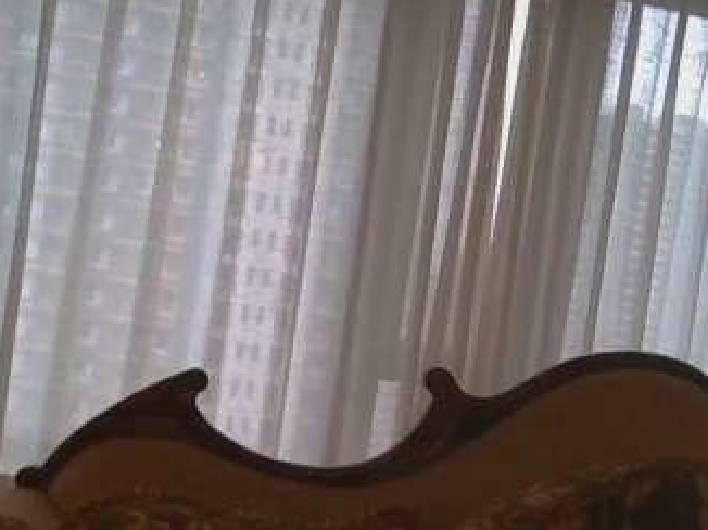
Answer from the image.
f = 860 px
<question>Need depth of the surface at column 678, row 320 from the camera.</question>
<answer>2.70 m</answer>
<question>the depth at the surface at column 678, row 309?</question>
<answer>2.71 m</answer>
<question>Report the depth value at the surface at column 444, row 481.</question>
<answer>1.89 m</answer>
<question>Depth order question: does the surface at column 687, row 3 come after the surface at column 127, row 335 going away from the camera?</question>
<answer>yes</answer>
